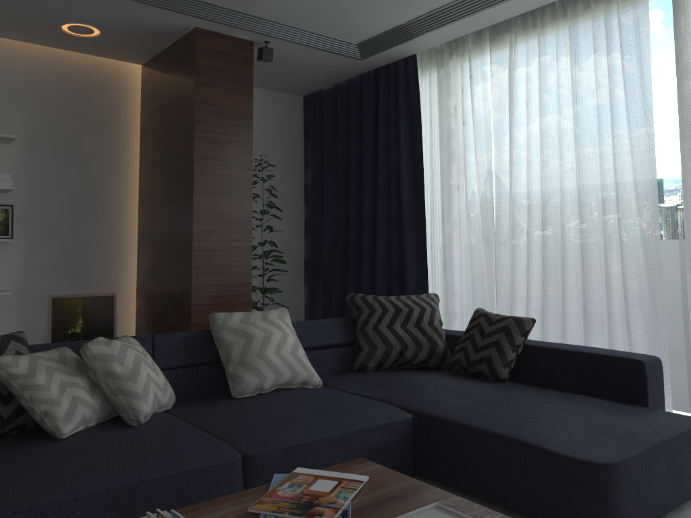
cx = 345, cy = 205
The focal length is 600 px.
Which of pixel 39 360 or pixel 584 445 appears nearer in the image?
pixel 584 445

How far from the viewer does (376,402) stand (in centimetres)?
273

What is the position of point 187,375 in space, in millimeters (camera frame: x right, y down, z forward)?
(-754, 812, 2853)

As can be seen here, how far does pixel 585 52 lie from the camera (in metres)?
3.69

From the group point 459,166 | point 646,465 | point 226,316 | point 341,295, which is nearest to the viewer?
point 646,465

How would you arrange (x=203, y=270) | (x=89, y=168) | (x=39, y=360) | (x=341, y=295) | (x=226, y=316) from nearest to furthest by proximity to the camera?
(x=39, y=360) → (x=226, y=316) → (x=203, y=270) → (x=89, y=168) → (x=341, y=295)

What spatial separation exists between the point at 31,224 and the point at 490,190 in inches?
133

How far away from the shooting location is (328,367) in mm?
3365

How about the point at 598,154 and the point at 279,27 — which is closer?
the point at 598,154

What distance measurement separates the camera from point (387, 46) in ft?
14.7

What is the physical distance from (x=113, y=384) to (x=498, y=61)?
3202 mm

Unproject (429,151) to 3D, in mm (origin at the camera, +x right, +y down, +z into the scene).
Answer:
(662, -429, 4696)

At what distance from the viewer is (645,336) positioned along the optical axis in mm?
3318

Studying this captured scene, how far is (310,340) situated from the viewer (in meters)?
3.35

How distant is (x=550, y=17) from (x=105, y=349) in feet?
10.8

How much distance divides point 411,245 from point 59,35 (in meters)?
3.00

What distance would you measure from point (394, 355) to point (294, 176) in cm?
277

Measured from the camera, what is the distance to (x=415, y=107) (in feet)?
15.4

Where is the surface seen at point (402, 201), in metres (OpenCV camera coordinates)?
(0.45, -0.04, 4.72)

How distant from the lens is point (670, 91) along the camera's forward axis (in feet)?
11.0

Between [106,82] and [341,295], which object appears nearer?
[106,82]

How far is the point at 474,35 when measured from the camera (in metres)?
4.37

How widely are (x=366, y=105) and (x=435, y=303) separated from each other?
211 cm
